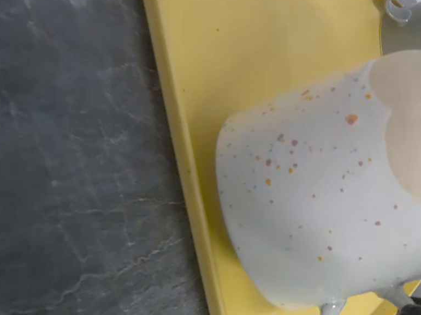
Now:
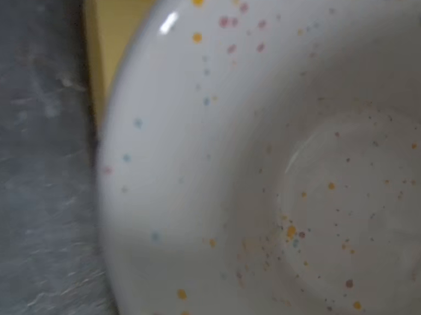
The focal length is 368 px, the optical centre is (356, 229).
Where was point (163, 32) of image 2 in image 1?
moved
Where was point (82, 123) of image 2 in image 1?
[128, 21]
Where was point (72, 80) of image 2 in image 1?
out of view
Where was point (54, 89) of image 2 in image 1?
out of view
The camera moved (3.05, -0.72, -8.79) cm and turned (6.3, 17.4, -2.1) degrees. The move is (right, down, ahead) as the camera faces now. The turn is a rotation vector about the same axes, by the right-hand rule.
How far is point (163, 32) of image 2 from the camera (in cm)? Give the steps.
Same point in image 1: it moved, so can't triangulate
Estimated depth ≈ 5.8 cm
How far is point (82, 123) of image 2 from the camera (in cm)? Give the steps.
Same point in image 1: (128, 21)
Lens distortion: small, but non-square pixels can throw off triangulation
Estimated depth ≈ 19.7 cm
